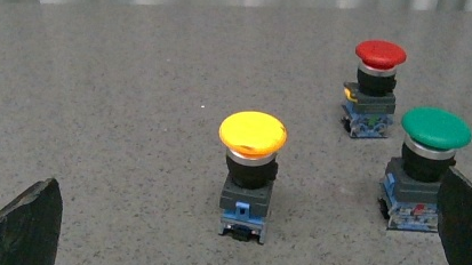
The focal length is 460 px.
Of the two objects the red cap at pixel 381,55 and the yellow cap at pixel 254,135, the closer one to the fingertips is the yellow cap.
Going from the yellow cap at pixel 254,135 to the green button at pixel 434,127 in camera left/right, up/down and forward/back terms: 10.8 centimeters right, 0.4 centimeters up and 0.7 centimeters forward.
